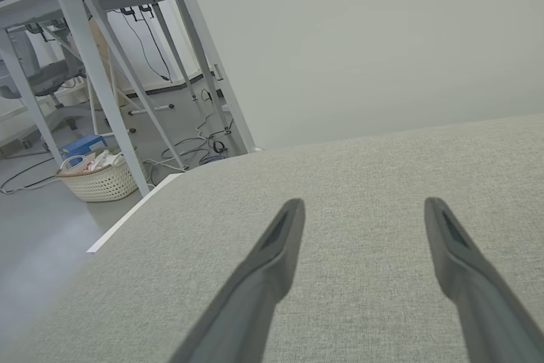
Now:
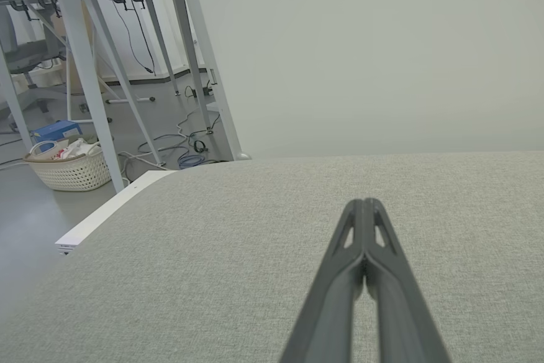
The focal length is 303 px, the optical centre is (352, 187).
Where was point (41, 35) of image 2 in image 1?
[61, 56]
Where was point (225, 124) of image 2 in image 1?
[237, 121]
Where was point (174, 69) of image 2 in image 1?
[189, 75]
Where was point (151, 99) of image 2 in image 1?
[170, 106]
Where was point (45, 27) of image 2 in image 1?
[63, 47]
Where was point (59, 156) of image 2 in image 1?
[88, 169]
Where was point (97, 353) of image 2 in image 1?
[107, 360]
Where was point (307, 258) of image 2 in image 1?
[317, 247]
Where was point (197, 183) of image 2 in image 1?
[207, 179]
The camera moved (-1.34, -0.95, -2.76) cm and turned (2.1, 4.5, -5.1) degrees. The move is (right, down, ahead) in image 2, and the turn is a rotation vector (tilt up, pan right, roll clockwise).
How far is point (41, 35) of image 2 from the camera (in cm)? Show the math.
Match in image 1: (61, 56)
Lens distortion: too large to triangulate
Estimated depth ≈ 199.1 cm
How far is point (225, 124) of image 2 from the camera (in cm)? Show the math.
Match in image 1: (237, 121)
Lens distortion: small
With the camera's turn undone = (237, 121) rotated by (-2.1, -4.5, 5.1) degrees = (216, 119)
Shift in x = 216 - 225 = -9 px, too small to triangulate
Estimated depth ≈ 75.9 cm
